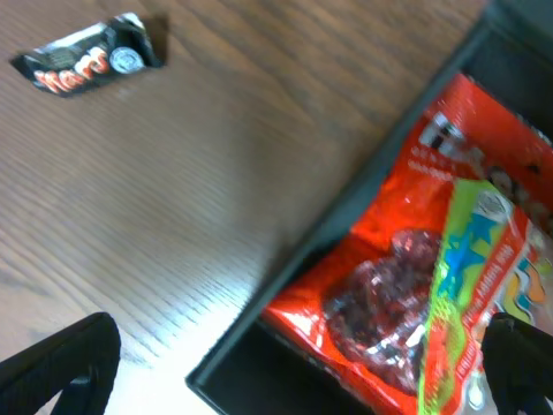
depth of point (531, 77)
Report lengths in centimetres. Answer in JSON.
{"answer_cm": 13.1}
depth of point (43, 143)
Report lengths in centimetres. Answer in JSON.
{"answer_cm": 24.8}
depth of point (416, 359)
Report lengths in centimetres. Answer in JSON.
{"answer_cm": 16.5}
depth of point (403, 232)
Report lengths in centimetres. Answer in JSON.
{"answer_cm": 17.7}
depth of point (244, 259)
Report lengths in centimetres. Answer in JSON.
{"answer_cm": 22.8}
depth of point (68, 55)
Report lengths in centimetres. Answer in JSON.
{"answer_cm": 21.8}
